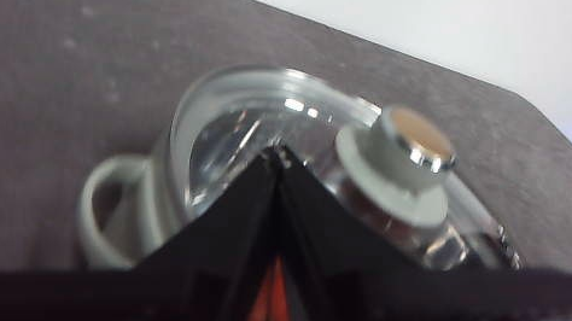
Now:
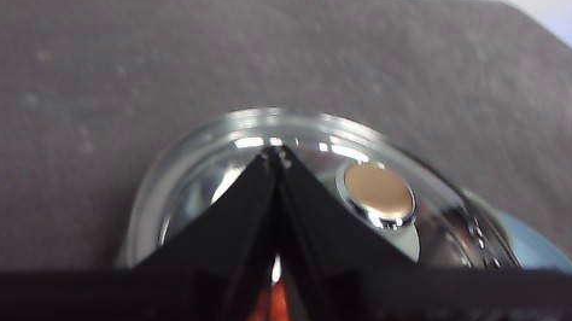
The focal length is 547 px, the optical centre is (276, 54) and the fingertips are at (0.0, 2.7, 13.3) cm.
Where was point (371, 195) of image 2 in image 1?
[415, 135]
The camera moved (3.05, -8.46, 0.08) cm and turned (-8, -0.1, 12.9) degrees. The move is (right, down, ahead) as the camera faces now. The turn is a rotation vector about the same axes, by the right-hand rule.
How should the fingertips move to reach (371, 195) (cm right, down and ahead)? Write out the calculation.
In image 1: (415, 135)
Lens distortion: small
Corrected for the turn = (415, 135) rotated by (8, 0.1, -12.9) degrees = (421, 26)
Parallax in y = 26 - 195 = -169 px
Pixels from centre = 26 - 54 = -28 px
Depth = (focal length × move down - pixels from centre × move ahead) / parallax = (547 × (-8.46) - (-28) × 0.08) / (-169) = (-4627.62 - (-2.24)) / (-169) = -4625.38 / (-169) = 27.4 cm
Right of the camera = (x - centre x) × depth / focal length = (371 - 276) × 27.4 / 547 = 4.8 cm
Down from the camera = (y - centre y) × depth / focal length = (195 - 54) × 27.4 / 547 = 7.1 cm
From the fingertips = (right, down, depth) - fingertips = (4.8, 7.1, 27.4) - (0.0, 2.7, 13.3) = (4.8, 4.4, 14.1) cm
Between the fingers? no
